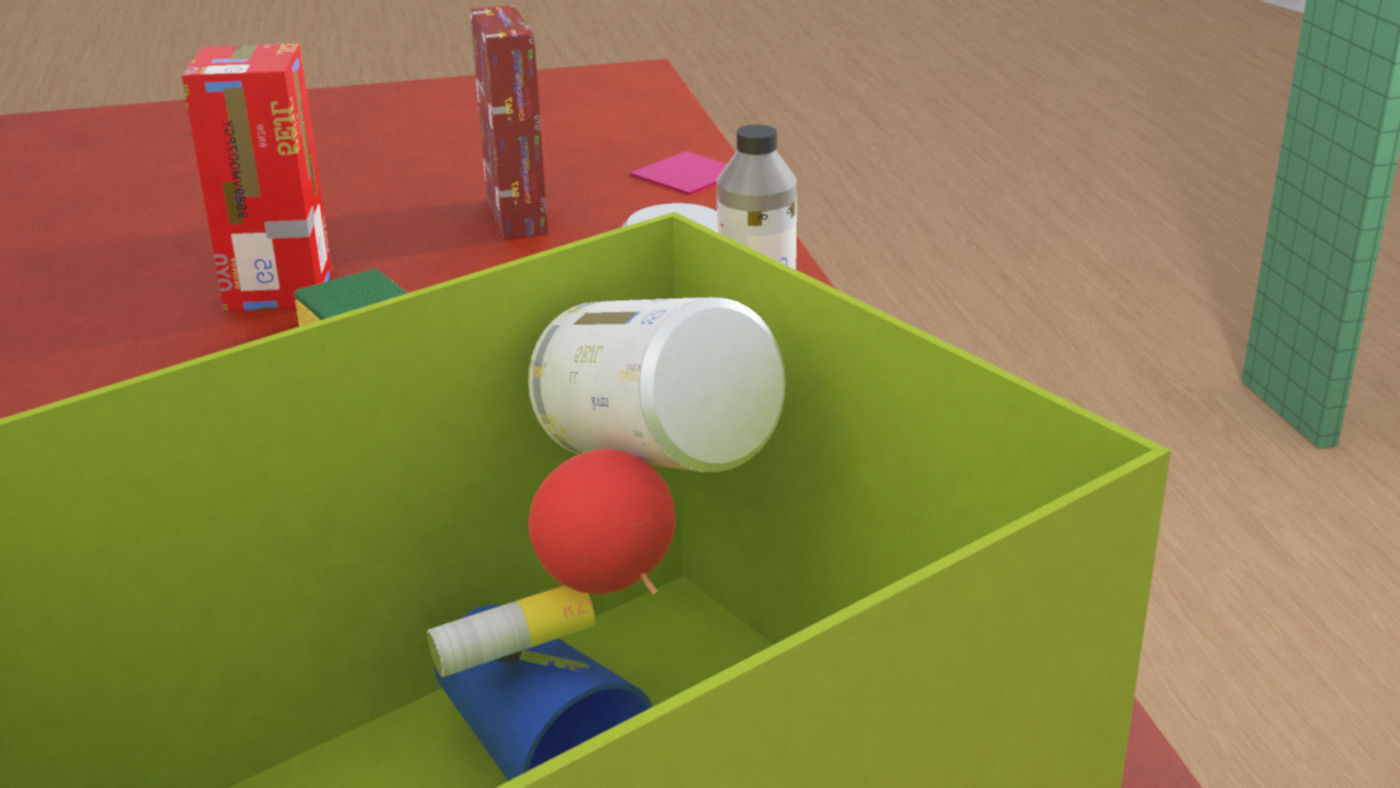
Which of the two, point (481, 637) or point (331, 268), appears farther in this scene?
point (331, 268)

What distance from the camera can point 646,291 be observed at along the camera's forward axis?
78.2 cm

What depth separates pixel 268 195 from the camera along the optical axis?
1.16 meters

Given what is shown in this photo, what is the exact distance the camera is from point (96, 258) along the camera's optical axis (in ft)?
4.23

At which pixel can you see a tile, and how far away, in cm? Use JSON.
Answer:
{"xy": [682, 172], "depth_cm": 143.2}

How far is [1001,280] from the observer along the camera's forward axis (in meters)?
2.93

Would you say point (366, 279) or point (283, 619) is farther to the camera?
point (366, 279)

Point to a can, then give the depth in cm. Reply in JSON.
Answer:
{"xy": [660, 381], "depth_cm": 64.5}

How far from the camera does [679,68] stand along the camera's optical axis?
412.7cm

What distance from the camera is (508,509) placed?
2.556 ft

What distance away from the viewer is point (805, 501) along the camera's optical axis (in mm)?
759

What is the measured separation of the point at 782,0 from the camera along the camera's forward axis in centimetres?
470.5

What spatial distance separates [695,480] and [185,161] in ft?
2.81

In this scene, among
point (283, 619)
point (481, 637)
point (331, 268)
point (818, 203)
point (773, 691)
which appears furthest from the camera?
point (818, 203)

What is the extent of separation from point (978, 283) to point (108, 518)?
241.7 cm

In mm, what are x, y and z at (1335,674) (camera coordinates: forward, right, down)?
(1917, 778, 343)

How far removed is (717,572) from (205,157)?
21.30 inches

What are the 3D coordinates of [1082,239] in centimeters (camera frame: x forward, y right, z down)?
(309.6, 75.6, -30.5)

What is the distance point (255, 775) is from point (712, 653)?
234 mm
